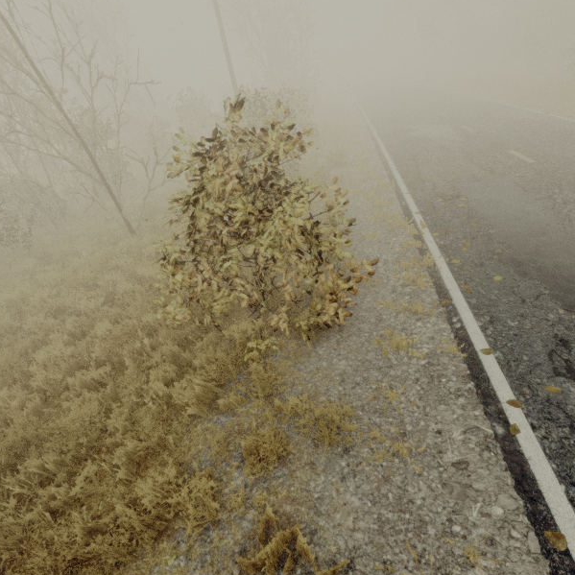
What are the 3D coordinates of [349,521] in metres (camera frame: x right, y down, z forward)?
(0.60, 2.27, 2.94)

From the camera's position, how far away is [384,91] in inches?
1292

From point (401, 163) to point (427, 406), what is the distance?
33.3 feet

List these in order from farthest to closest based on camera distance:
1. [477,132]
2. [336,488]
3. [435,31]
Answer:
[435,31]
[477,132]
[336,488]

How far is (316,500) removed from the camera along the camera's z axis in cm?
313

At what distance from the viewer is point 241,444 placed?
3452 mm

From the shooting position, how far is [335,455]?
3469mm

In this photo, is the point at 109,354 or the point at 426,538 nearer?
the point at 426,538

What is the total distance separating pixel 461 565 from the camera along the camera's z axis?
2.57m

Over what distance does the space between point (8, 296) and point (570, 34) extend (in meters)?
32.3

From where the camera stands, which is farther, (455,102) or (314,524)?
(455,102)

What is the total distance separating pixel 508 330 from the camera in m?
4.32

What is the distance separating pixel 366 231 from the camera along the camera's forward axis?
25.9 feet

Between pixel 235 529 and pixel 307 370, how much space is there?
2.10 metres

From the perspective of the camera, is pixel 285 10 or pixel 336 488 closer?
pixel 336 488

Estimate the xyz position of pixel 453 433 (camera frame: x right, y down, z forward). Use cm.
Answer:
(187, 165, 346)

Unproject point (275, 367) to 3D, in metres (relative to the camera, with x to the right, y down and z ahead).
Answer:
(-0.18, 1.23, 4.69)

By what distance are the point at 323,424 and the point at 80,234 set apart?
1200 cm

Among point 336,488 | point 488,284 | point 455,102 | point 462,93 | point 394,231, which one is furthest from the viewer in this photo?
point 462,93

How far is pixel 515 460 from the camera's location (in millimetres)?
3068

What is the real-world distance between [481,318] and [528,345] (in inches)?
26.8
